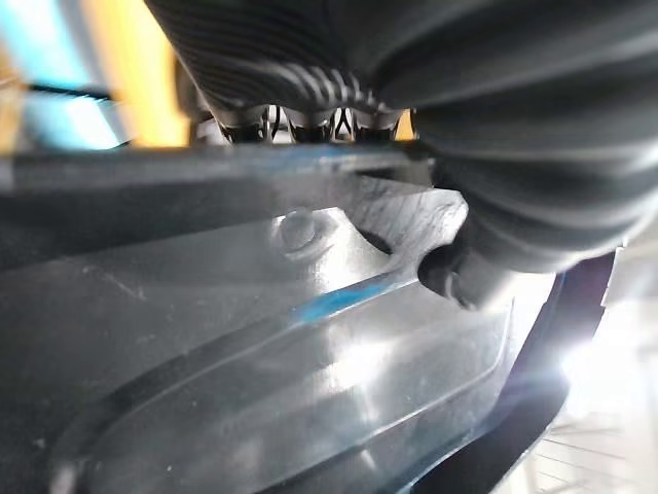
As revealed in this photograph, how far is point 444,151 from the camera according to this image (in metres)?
0.059

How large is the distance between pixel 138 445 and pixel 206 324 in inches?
1.98

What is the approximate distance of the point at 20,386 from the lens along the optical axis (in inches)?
2.73

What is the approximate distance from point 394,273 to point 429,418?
85mm

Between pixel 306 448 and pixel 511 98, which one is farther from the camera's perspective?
pixel 306 448

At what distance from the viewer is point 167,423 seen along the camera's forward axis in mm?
102

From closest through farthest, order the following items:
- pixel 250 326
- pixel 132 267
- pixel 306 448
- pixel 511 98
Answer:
pixel 511 98 < pixel 132 267 < pixel 250 326 < pixel 306 448

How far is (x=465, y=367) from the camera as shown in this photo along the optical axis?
154mm

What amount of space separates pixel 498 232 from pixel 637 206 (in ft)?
0.072

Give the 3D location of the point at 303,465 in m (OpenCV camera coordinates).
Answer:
(-0.014, 0.079, 0.118)

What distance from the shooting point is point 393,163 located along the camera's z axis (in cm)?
7.4

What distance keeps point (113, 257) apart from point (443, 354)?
0.436 ft

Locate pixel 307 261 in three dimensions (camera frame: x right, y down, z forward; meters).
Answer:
(-0.009, 0.001, 0.093)

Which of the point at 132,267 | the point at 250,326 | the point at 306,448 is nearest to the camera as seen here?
the point at 132,267

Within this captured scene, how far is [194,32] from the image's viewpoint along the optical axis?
52 mm

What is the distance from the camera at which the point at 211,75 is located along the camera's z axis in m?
0.063

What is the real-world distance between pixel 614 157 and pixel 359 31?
0.127ft

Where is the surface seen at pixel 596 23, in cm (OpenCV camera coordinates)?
(2.7, -2.5, 3.3)

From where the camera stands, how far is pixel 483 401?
0.534 ft

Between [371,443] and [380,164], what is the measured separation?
4.83 inches

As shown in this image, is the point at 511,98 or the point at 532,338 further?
the point at 532,338

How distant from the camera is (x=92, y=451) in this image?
3.30 inches

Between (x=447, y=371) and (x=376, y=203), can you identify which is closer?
(x=376, y=203)
